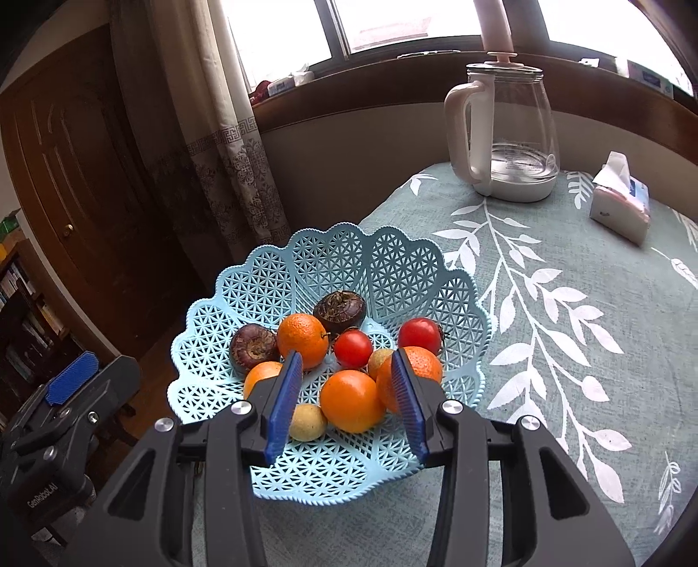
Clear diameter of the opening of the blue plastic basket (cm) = 21
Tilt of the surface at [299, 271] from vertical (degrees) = 43
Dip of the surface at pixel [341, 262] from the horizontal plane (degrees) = 47
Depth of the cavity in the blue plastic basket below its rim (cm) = 5
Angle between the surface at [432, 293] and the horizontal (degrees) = 50
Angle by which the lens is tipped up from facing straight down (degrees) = 46
